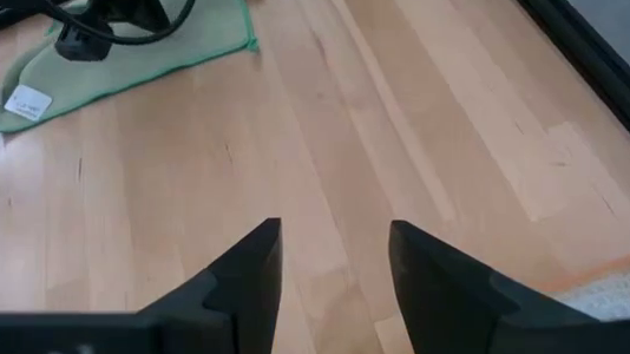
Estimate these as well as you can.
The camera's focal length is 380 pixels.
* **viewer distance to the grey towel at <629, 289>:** 23.1 centimetres
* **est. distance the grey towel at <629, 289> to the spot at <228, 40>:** 41.4 centimetres
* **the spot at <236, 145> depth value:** 37.7 centimetres
